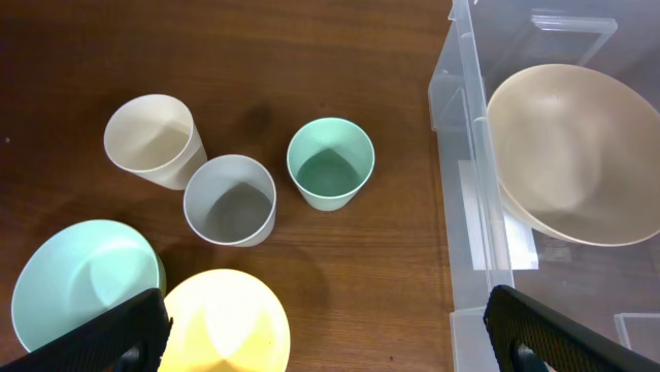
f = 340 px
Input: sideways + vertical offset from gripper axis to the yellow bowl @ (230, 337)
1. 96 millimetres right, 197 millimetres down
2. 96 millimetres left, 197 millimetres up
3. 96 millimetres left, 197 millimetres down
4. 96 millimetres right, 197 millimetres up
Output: 3.
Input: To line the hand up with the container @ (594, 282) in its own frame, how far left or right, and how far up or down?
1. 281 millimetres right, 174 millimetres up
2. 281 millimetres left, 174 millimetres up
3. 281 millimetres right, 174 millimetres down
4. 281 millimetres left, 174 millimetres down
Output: 3.
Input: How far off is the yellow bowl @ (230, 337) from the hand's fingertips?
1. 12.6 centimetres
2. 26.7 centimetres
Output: 2.
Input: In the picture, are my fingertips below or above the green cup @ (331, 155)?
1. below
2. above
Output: 1.
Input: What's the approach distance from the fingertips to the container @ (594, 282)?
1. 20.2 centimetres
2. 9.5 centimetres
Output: 1.
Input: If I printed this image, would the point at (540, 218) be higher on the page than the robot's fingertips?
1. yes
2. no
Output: 1.
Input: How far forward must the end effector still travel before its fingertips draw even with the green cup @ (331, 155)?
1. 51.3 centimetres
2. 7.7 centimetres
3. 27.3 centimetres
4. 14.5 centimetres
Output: 3.
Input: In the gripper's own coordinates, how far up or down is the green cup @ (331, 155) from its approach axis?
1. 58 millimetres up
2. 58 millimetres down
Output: 2.
